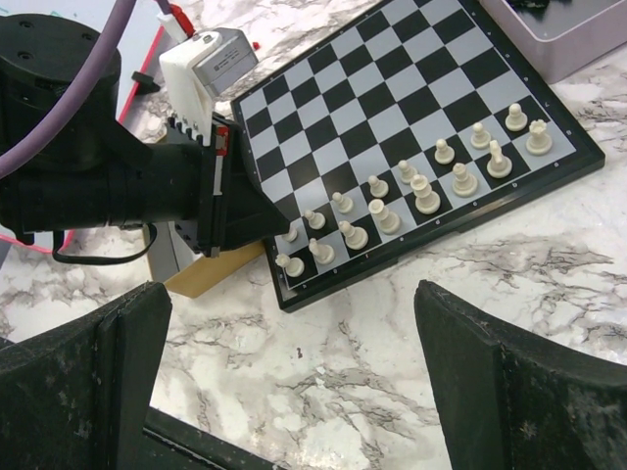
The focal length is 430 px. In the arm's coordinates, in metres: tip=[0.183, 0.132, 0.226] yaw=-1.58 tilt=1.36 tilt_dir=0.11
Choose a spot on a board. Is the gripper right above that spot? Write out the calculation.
Board: at (419, 72)
Where the gripper would land: (434, 372)
Gap right in the picture ≈ 0.030 m (measured parallel to the ground, though from here the point appears left of the landing spot)
Gap up in the picture ≈ 0.268 m
Picture right, in the arm's axes = (cos(yaw), sin(yaw)) = (cos(-1.58), sin(-1.58)) = (-0.009, -1.000)
Picture up, in the arm's axes = (-sin(yaw), cos(yaw)) = (1.000, -0.009)
Move = gap right × picture right + gap up × picture up = 0.030 × (-0.009, -1.000) + 0.268 × (1.000, -0.009) = (0.268, -0.032) m
Target = tip + move = (0.183, 0.132) + (0.268, -0.032) = (0.451, 0.100) m
Length of the move = √(0.268² + (-0.032)²) = 0.270 m
Lined up (within 0.02 m)? 0.270 ≥ 0.02, so no
